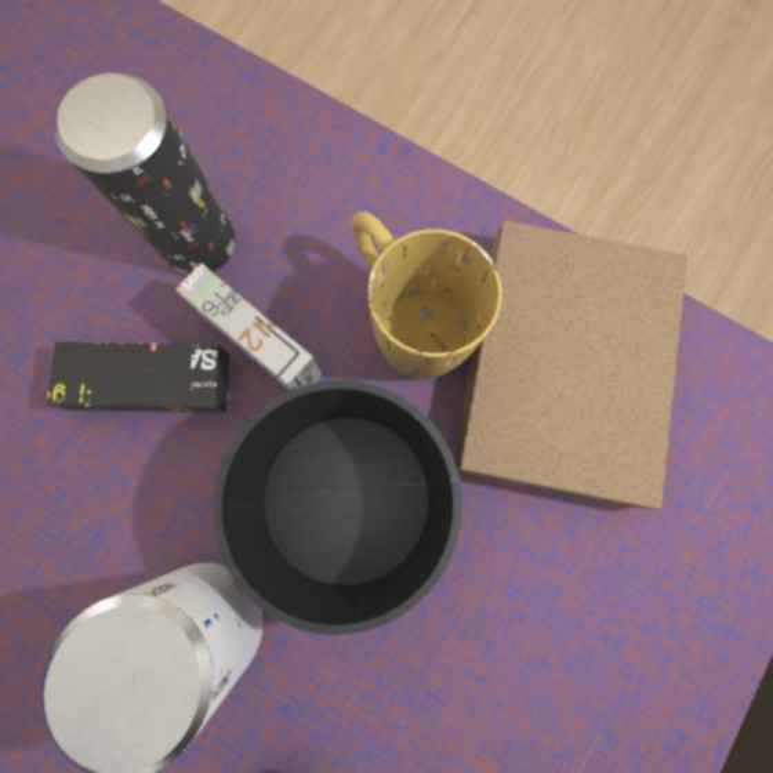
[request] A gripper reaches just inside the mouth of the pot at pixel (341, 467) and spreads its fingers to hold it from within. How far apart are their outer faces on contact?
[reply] 11.8 centimeters
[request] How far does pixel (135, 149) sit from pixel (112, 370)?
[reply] 14.5 centimeters
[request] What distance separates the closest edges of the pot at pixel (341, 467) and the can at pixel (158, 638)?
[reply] 1.6 centimeters
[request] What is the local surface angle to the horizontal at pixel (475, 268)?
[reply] 89 degrees
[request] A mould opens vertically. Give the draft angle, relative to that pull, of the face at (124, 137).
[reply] 90 degrees
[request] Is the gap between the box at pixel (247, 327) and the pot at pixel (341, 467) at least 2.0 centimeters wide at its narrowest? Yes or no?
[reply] no
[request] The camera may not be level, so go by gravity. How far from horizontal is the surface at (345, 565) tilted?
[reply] 0 degrees
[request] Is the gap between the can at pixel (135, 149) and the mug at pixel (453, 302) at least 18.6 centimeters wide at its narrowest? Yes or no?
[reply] no
